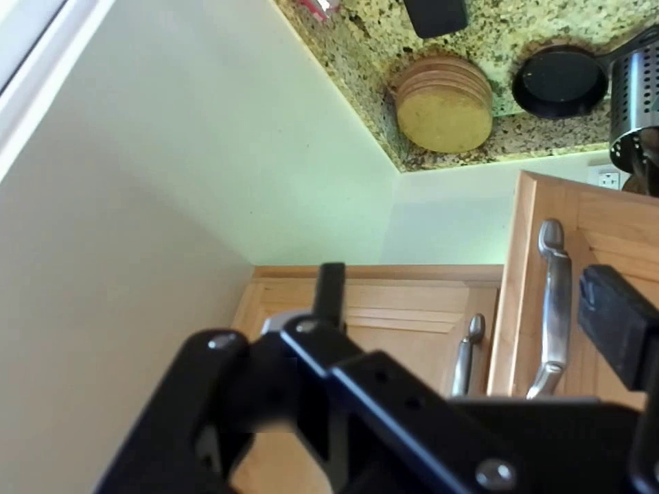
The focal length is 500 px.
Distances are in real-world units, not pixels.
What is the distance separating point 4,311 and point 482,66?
2.640 feet

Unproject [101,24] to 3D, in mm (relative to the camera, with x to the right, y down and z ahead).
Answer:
(-246, -243, 574)

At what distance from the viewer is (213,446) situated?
9.1 centimetres

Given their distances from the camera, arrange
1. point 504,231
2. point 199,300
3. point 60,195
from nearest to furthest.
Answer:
point 60,195, point 199,300, point 504,231

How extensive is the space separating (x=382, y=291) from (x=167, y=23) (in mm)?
420

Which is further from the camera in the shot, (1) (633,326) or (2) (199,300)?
(2) (199,300)

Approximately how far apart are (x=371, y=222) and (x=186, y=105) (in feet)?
1.517

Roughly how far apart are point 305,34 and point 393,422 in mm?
831

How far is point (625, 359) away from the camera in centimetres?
12.8

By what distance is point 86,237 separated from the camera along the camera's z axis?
21.86 inches

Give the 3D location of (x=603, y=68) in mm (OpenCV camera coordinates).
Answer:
(455, -297, 801)

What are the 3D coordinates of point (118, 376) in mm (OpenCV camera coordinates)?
(-231, 143, 578)

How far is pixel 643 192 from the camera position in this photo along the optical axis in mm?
727

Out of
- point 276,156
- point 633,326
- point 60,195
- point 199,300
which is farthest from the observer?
point 276,156

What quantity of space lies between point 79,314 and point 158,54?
31.7 centimetres

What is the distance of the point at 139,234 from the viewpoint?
0.604 metres

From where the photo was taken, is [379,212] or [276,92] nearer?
[276,92]

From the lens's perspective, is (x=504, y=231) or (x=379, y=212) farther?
(x=379, y=212)

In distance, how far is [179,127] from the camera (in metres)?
0.649

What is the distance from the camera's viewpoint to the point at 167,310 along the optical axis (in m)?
0.632

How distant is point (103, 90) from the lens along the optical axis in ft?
1.882

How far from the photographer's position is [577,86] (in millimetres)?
860
